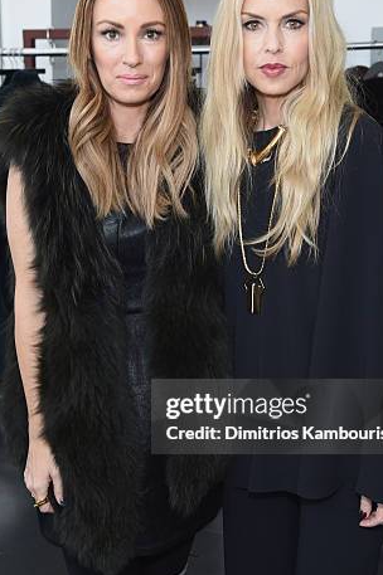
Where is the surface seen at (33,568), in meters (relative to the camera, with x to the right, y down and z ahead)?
(-0.52, 0.92, 2.77)

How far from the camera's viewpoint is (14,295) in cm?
152

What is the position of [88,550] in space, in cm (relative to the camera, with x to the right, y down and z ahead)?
(-18, 46, 147)

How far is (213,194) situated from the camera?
1.50m

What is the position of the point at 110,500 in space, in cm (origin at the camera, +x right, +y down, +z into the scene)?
(-14, 37, 146)

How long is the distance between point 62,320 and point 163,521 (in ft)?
1.42

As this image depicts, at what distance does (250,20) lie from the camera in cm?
148

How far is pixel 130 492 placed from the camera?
1472 mm

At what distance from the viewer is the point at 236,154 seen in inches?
59.2

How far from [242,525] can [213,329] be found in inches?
15.8

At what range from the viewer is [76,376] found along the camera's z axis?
56.2 inches

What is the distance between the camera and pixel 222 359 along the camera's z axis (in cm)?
150

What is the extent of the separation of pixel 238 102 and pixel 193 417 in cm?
58

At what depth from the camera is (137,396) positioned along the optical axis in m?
1.48

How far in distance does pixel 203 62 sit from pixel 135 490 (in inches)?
118

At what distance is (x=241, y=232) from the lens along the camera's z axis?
1507 millimetres

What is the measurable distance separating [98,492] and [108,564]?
130mm

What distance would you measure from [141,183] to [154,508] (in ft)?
1.94
